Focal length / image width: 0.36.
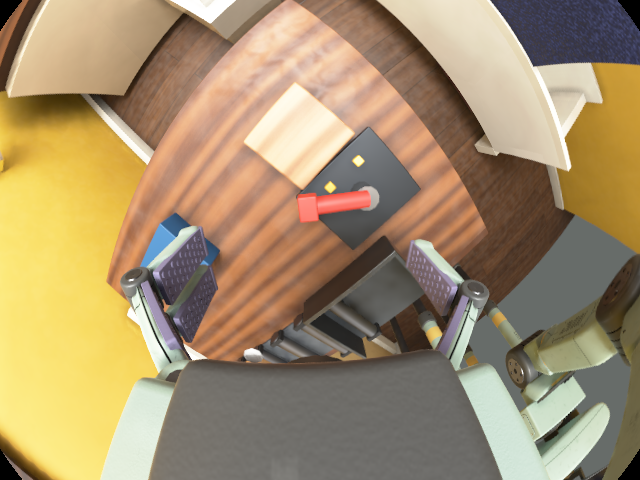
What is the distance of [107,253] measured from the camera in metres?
0.500

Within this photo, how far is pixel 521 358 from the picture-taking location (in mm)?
305

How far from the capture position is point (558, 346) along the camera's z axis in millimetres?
187

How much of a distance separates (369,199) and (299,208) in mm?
85

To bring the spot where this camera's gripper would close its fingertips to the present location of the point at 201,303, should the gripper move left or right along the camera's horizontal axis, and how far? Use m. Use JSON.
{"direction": "left", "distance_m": 0.059}

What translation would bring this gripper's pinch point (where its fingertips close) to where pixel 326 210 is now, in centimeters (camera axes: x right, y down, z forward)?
(1.4, -4.4, 13.4)

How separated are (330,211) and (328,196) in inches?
0.70

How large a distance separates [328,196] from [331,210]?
17 millimetres

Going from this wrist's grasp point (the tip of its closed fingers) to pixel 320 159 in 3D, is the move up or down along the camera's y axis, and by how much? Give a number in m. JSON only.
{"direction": "up", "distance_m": 0.109}

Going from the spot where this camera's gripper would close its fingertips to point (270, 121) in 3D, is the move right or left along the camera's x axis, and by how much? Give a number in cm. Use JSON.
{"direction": "left", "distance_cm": 5.3}

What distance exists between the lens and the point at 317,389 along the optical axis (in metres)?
0.018

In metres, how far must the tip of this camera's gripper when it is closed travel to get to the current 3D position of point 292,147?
0.182

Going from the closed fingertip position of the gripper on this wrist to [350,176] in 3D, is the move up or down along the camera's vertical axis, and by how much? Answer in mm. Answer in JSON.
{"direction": "up", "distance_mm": 95}

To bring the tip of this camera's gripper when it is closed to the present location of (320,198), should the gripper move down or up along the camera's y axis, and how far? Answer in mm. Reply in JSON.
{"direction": "up", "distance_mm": 58}

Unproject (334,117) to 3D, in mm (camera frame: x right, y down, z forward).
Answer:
(17, -147, 250)

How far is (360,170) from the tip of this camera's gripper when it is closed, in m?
0.204

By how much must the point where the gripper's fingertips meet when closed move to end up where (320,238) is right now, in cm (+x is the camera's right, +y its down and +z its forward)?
(0.7, -1.2, 21.9)

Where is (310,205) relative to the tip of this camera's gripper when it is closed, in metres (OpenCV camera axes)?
(-0.004, -0.049, 0.126)

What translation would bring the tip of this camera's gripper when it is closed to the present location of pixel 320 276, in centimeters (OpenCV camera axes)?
(0.7, 5.1, 25.0)

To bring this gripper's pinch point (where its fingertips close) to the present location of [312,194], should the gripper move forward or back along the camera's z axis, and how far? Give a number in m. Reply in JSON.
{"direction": "forward", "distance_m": 0.130}
